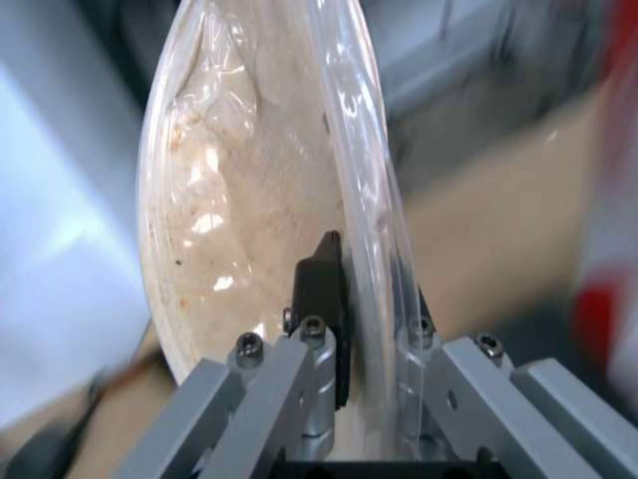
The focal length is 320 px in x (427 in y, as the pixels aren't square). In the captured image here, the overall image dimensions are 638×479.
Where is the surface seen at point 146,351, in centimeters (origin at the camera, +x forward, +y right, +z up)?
(57.1, -31.0, -14.8)

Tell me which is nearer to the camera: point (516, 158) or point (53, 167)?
point (516, 158)

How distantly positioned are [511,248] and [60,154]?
650 mm

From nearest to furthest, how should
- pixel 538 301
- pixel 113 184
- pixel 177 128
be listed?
pixel 177 128, pixel 538 301, pixel 113 184

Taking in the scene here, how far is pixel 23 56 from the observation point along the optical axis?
1.439 feet

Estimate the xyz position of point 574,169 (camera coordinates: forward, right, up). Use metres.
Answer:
(0.356, 0.281, 0.059)

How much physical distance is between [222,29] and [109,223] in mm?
493

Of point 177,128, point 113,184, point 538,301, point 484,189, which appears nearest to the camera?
point 177,128

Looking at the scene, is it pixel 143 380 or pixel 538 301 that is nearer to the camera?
pixel 538 301

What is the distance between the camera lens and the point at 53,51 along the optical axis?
1.490ft

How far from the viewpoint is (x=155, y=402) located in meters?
0.50

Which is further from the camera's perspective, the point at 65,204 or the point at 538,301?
the point at 65,204

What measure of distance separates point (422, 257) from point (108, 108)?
1.684 ft

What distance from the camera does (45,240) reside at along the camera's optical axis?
0.58 metres

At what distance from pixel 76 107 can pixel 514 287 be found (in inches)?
23.84

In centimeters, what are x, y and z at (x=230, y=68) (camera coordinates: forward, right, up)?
(16.1, -4.5, 6.5)

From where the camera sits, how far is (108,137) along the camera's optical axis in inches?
20.25

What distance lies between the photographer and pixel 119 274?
0.61 metres

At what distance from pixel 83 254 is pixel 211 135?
0.56 m

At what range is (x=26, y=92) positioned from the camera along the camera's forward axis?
46.2cm

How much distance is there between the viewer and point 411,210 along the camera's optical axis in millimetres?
433

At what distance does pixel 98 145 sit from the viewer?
512 mm

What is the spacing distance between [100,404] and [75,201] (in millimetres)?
264
